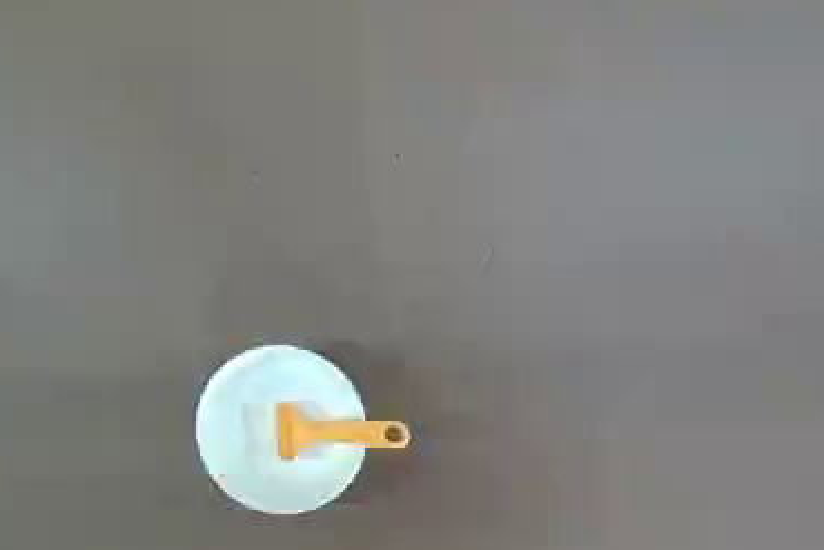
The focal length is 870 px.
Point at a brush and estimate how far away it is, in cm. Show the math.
Pixel: (339, 435)
Endpoints: (277, 431), (408, 431)
Size in the image = 408 - 277 = 131 px
Physical size ≈ 9.5 cm
Depth = focal length · physical size / size in the image = 870 · 9.5 / 131 = 63.1 cm
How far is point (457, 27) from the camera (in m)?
0.610
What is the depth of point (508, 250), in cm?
62.7
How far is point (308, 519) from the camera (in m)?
0.650
